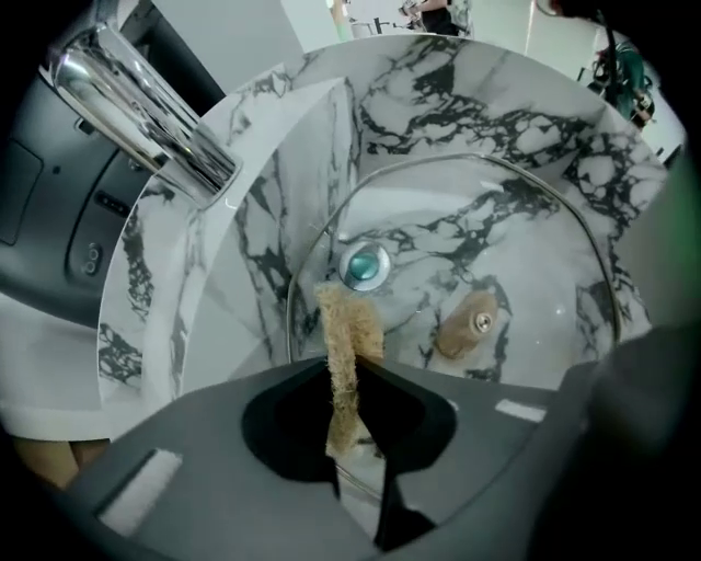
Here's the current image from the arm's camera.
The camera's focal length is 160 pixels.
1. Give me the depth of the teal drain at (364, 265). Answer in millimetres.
186 mm
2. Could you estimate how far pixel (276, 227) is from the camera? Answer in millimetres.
105 mm
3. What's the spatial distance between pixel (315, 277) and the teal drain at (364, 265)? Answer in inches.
2.2 in
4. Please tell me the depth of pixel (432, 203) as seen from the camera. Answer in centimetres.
18.3 cm
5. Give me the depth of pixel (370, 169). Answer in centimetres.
22.7 cm
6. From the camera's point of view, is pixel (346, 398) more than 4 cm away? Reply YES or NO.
YES
